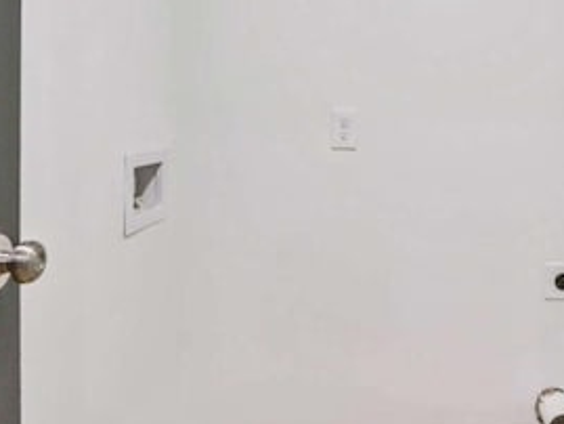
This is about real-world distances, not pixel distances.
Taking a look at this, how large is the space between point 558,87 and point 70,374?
1556 millimetres

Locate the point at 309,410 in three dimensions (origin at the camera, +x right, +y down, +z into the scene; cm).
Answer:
(10, 63, 230)

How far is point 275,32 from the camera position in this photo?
2153 mm

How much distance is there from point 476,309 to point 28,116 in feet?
4.77

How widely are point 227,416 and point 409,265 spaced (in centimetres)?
75

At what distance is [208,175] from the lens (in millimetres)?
2248

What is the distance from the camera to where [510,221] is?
2.12 m

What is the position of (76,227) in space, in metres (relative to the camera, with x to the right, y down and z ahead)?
(-0.42, 0.02, 1.55)

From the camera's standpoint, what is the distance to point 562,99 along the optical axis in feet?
6.69

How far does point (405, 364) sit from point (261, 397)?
473 mm

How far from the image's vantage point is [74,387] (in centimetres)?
160

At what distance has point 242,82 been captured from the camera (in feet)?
7.19

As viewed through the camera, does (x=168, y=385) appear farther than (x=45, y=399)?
Yes

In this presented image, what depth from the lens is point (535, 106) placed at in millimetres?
2055

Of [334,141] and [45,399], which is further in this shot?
[334,141]

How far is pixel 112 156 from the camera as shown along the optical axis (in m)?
1.72

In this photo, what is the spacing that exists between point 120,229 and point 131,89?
356 mm

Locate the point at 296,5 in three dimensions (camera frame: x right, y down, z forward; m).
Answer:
(0.05, -0.66, 2.13)

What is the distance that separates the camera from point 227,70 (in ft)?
7.19

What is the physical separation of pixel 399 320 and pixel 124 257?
89 cm
